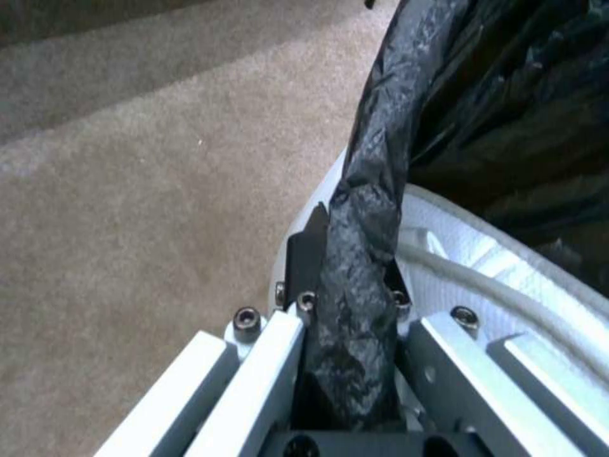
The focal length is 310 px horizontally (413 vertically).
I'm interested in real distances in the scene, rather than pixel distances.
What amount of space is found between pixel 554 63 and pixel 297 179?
0.424 metres

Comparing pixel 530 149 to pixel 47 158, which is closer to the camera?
pixel 530 149

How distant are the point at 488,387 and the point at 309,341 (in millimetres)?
46

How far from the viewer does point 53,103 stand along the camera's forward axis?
1.480 ft

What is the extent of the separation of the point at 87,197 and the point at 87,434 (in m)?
0.227

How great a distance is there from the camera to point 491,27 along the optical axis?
0.522 feet

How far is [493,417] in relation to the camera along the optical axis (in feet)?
0.210

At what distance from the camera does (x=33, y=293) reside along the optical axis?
0.365 meters

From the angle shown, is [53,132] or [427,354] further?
[53,132]

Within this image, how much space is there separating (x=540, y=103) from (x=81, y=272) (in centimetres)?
47.7

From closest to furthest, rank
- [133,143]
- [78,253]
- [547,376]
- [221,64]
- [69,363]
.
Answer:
[547,376], [69,363], [78,253], [133,143], [221,64]

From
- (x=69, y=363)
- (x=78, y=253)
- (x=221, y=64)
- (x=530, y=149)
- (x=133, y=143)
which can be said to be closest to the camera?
(x=530, y=149)

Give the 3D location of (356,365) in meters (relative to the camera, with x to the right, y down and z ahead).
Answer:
(0.015, 0.029, 0.085)

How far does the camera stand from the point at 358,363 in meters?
0.085

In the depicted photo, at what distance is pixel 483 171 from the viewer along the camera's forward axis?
19.1cm

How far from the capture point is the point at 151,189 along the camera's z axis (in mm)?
461

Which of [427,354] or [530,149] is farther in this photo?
[530,149]

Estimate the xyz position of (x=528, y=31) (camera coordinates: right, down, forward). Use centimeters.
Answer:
(11.8, -7.6, 16.2)

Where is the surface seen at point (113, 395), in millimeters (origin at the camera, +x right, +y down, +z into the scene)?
(-221, 148, 358)

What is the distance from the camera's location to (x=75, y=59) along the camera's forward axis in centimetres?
48.7

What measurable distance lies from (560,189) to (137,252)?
45.1cm

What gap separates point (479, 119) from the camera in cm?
17.9

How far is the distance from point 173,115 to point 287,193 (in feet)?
0.702
